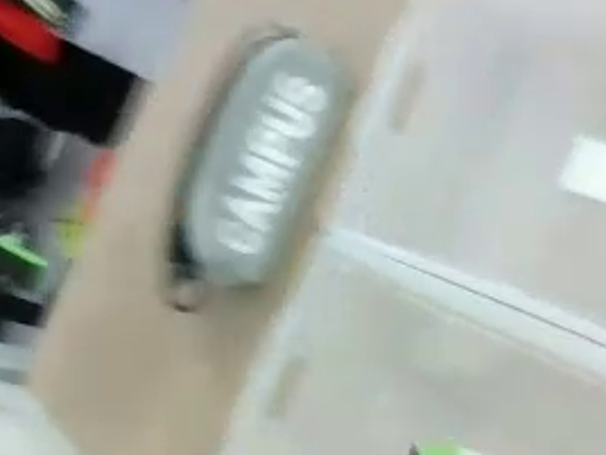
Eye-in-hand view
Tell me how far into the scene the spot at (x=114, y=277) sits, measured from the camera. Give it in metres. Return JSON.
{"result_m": 0.82}
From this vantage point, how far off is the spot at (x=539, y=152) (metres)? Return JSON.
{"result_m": 0.53}
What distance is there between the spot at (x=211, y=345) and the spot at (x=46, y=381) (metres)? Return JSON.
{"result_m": 0.27}
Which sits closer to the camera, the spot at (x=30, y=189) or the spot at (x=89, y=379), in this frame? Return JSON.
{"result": "spot at (x=89, y=379)"}
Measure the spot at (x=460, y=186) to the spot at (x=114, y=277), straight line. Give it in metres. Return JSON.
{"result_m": 0.40}
